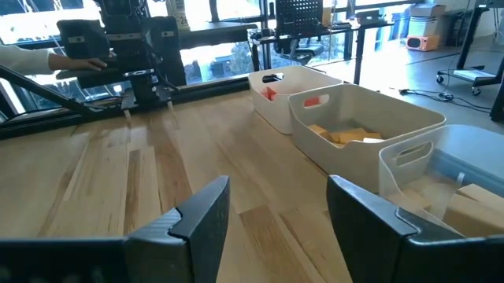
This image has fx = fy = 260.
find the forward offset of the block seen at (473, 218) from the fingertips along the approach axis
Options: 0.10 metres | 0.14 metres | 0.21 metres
0.10 metres
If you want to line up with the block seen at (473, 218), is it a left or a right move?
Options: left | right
right
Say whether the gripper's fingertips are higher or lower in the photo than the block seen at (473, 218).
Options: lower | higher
higher
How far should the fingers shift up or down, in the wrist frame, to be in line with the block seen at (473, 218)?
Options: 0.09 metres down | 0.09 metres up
0.09 metres down
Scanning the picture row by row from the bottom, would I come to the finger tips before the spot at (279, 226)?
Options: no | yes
no
